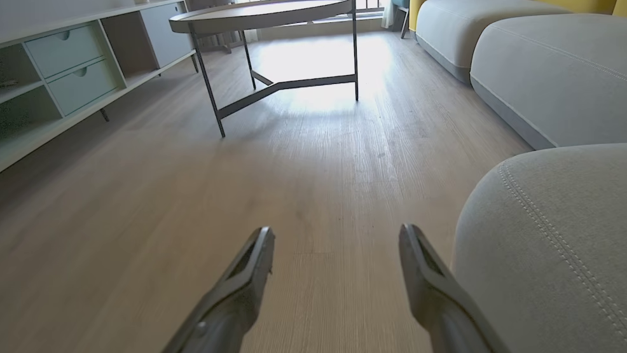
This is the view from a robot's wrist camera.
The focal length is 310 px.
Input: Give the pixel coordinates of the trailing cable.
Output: Not in view.
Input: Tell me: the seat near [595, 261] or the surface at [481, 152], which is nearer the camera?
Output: seat near [595, 261]
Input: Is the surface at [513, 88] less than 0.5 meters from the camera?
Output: No.
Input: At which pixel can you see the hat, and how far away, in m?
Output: No hat in view.
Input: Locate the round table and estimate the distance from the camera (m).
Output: [263, 13], 1.135 meters
